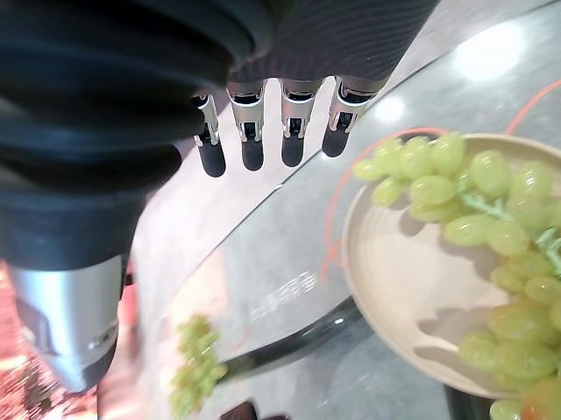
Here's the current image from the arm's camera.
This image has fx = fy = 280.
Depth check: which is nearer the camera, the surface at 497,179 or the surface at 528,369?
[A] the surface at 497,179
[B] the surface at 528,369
B
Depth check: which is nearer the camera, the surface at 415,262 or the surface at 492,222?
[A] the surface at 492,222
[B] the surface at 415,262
A
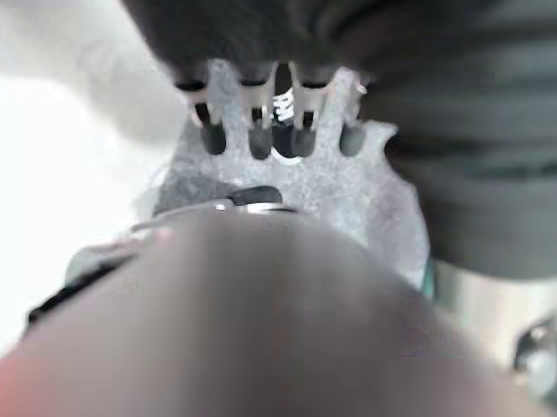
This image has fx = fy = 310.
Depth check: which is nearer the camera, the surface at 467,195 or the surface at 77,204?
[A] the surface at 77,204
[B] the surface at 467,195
B
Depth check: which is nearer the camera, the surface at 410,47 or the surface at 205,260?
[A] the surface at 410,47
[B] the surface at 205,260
A
